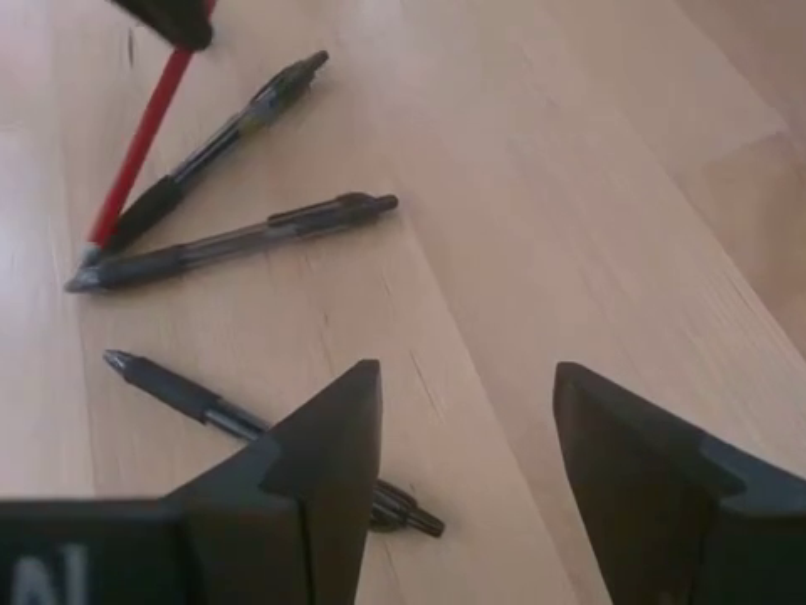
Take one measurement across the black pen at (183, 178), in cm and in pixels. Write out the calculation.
Actual size ≈ 13.8 cm
Opposite edges: (89, 262), (327, 52)
Apparent size = √((327 - 89)² + (262 - 52)²) = 317 px
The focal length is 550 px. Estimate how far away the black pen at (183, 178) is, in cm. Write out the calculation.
Distance = focal length · actual size / apparent size = 550 · 13.8 / 317 = 23.9 cm
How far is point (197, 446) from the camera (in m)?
0.188
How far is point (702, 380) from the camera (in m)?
0.165
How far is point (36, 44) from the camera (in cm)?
30.3
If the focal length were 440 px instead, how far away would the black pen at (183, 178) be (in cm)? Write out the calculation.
Distance = focal length · actual size / apparent size = 440 · 13.8 / 317 = 19.2 cm
